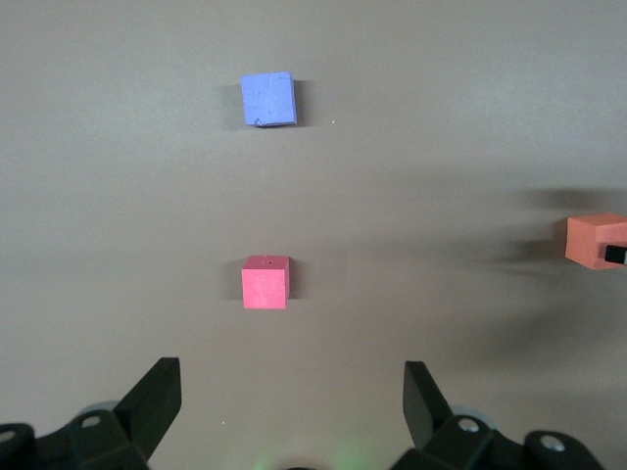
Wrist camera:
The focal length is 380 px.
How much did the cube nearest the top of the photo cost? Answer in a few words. Can't tell from the photo.
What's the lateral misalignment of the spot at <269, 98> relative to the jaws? left by 1.9 inches
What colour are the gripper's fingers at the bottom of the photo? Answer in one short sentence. The gripper's fingers are black.
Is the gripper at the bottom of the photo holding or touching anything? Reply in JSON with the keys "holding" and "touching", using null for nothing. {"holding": null, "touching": null}
